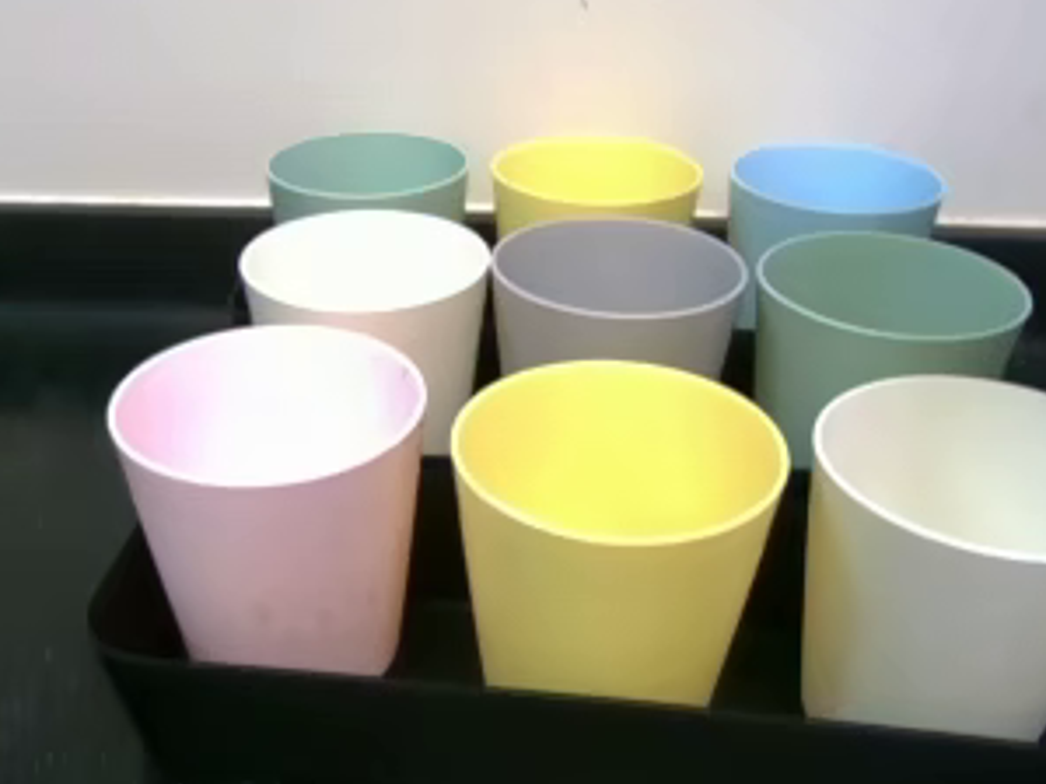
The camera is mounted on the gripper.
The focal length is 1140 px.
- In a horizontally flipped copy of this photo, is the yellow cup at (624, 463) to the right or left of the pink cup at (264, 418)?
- left
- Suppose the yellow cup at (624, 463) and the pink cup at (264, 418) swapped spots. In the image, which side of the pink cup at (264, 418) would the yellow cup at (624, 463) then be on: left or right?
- left
